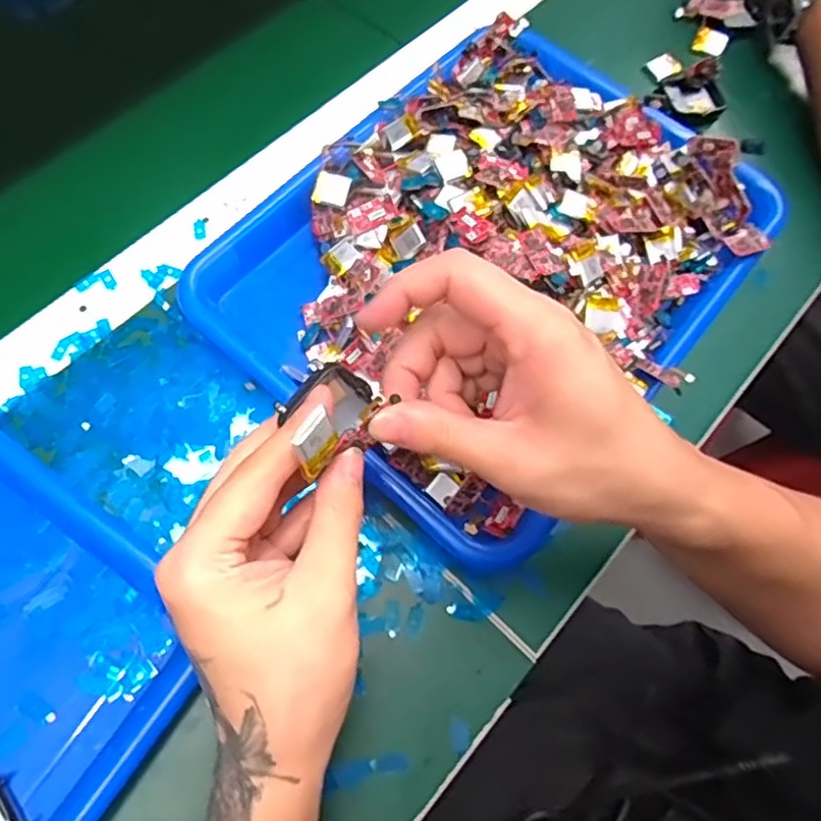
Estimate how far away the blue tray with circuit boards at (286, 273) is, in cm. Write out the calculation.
Edges: (759, 169), (430, 540)
Actual span: about 30.6 cm
Span in pixels = sqrt((759 - 430)^2 + (540 - 169)^2) = 496 px
Focal length: about 630 px
Depth = focal length * actual span / span in pixels = 630 * 30.6 / 496 = 38.9 cm
